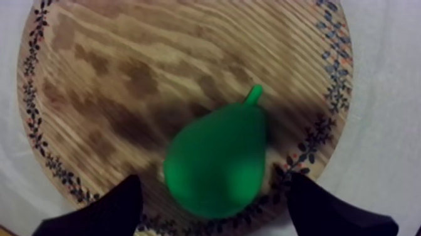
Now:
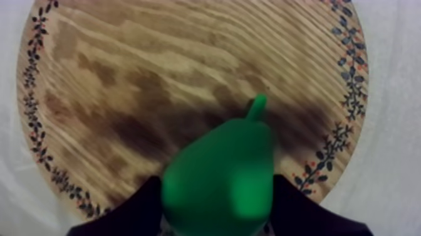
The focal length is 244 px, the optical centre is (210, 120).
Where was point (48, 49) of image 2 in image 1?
[48, 40]
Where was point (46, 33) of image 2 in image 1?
[47, 25]
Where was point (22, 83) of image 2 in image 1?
[22, 71]
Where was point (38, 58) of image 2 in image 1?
[38, 48]
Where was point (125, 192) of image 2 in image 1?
[114, 178]
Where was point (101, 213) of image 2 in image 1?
[91, 198]
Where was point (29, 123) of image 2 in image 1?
[27, 110]
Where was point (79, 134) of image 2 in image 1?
[73, 120]
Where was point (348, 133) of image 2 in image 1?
[330, 126]
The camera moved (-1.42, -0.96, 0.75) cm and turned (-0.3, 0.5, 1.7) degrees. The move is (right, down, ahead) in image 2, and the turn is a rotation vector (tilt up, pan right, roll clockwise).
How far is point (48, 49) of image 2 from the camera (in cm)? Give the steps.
In image 1: (48, 40)
Lens distortion: too large to triangulate
Depth by eye: about 19.3 cm
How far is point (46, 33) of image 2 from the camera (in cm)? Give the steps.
In image 1: (47, 25)
Lens distortion: too large to triangulate
Depth by eye: about 19.2 cm
